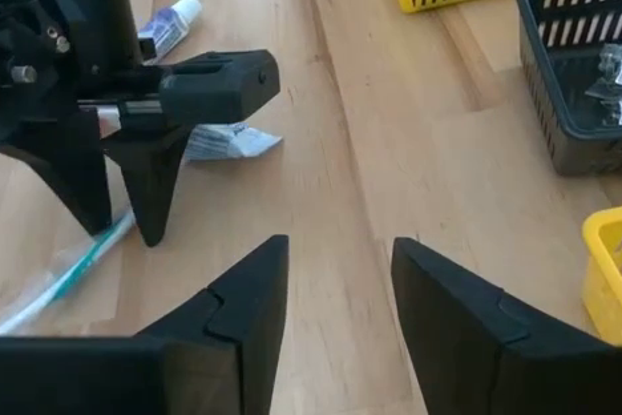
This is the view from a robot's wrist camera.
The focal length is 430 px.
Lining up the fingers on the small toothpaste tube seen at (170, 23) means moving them eleven centimetres left and five centimetres up.
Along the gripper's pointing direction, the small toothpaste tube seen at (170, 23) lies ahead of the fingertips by twenty-five centimetres.
